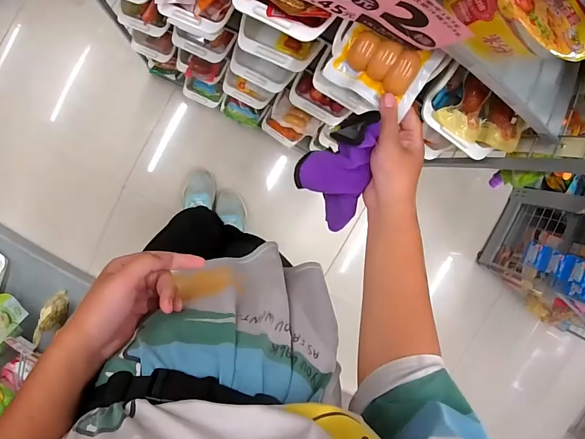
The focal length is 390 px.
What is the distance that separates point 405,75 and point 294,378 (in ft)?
1.168

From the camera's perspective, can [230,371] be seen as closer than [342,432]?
No

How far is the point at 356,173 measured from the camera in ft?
1.457

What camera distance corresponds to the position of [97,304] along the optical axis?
0.321 meters

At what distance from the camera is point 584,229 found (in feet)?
3.833

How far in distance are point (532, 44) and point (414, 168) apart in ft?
0.642

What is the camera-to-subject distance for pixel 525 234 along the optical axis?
4.707 ft

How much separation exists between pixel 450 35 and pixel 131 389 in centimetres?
43.0

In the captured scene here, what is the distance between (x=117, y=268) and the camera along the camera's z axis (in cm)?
34.5

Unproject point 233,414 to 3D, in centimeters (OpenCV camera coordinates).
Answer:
(-4.4, 14.1, 25.6)

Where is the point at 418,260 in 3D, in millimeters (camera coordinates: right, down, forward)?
(139, 43, 411)

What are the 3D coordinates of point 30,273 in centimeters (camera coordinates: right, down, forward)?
(-92.7, 16.1, 114.1)

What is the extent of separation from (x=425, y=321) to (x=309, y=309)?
0.139 meters

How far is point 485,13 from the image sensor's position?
0.285 meters

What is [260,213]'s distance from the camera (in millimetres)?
1392

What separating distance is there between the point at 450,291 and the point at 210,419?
1.696 metres

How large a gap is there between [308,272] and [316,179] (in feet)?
0.456

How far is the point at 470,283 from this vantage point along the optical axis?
64.26 inches

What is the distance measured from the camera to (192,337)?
1.132 ft
